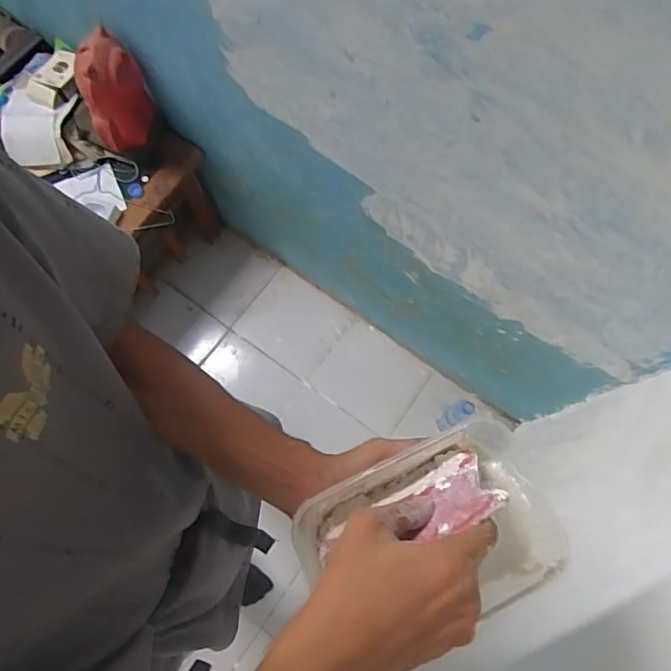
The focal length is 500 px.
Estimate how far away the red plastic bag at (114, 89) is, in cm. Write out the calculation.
Opposite edges: (95, 26), (142, 147)
Real size ≈ 29.5 cm
Size in pixels = √((142 - 95)² + (147 - 26)²) = 130 px
Distance from the camera = focal length · real size / size in pixels = 500 · 29.5 / 130 = 113.5 cm
